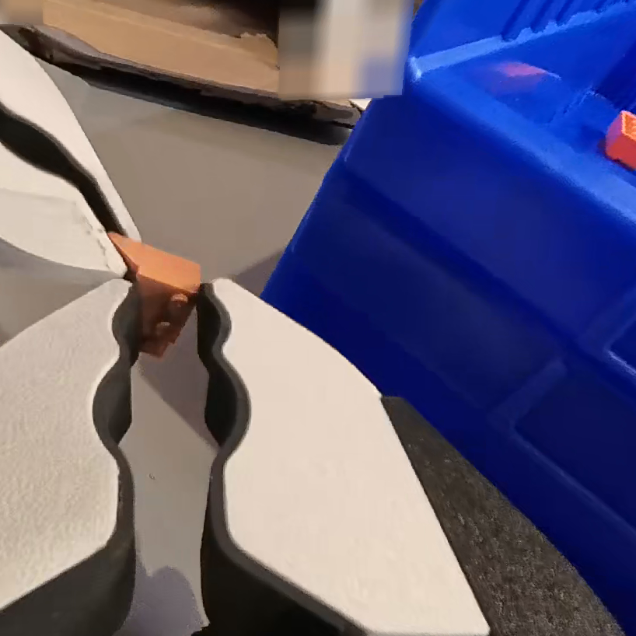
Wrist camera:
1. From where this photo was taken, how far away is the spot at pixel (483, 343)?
Maybe 15.0 centimetres.
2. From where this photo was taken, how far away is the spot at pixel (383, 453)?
Maybe 8.9 centimetres.
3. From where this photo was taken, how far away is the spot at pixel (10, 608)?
Maybe 5.8 centimetres.
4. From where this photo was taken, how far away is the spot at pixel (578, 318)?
Maybe 13.9 centimetres.
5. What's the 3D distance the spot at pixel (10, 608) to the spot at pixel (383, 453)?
Estimated: 5.1 centimetres.
